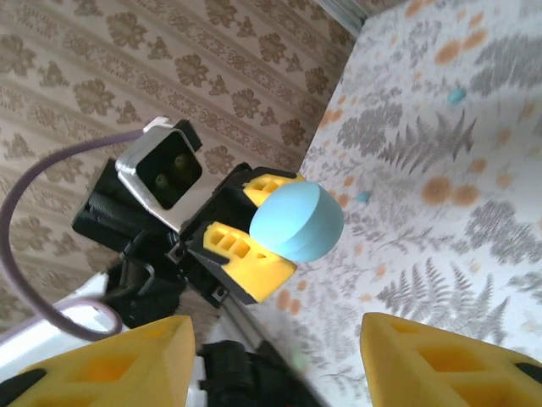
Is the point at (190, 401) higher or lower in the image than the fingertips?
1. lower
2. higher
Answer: 1
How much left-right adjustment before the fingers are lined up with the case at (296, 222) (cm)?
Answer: right by 1.1 centimetres
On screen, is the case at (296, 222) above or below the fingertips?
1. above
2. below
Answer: 1
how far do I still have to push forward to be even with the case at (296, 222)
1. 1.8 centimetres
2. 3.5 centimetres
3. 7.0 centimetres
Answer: 3
